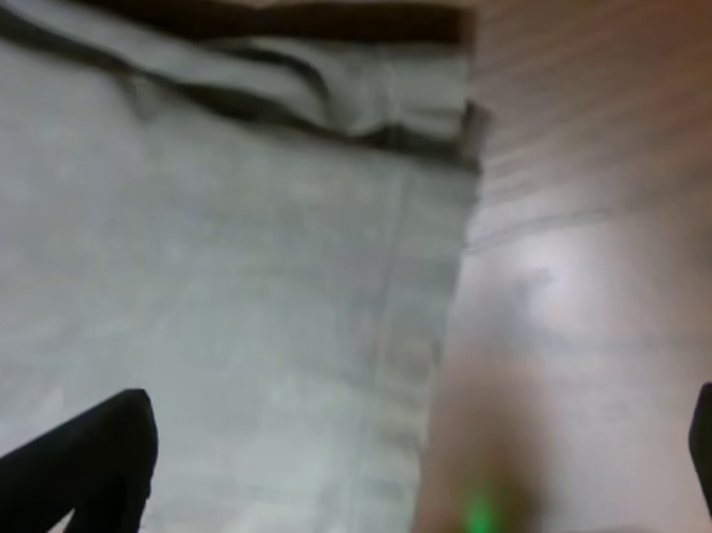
left or right from the fingertips to the fabric located at <132, 238> ... left
forward gap from the gripper tips along the gripper's pointing direction to the fabric located at <132, 238> ... 96 millimeters
